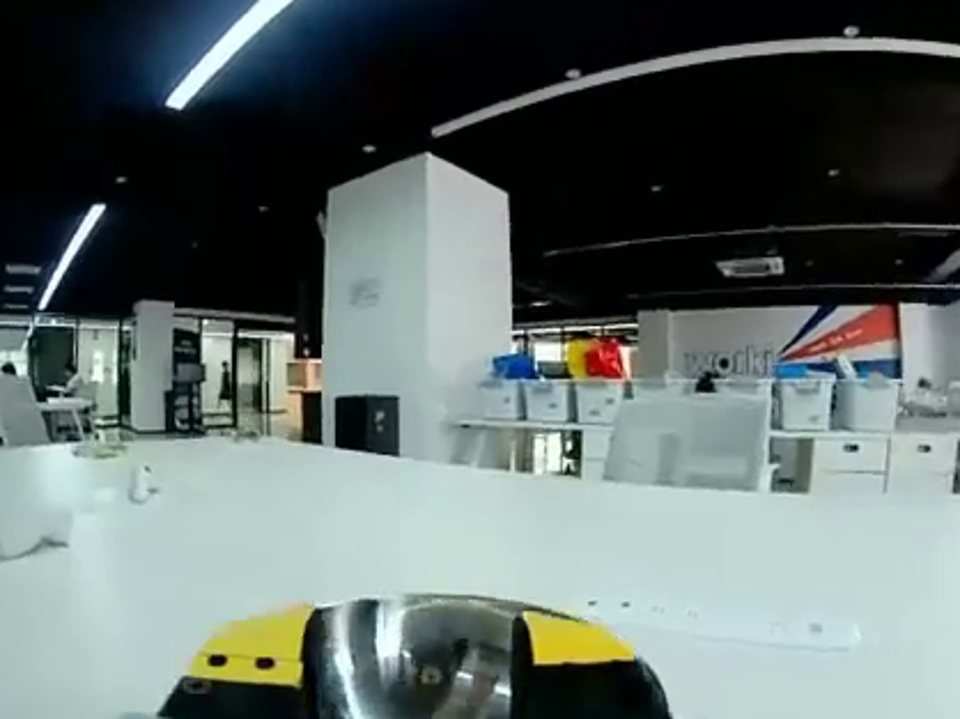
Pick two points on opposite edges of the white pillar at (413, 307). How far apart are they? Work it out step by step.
True size ~ 141.5 cm
Opposite edges: (324, 307), (511, 307)
Size in pixels = 511 - 324 = 187 px
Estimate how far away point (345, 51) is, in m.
2.209
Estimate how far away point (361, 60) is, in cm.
229.2
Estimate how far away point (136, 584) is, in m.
0.433
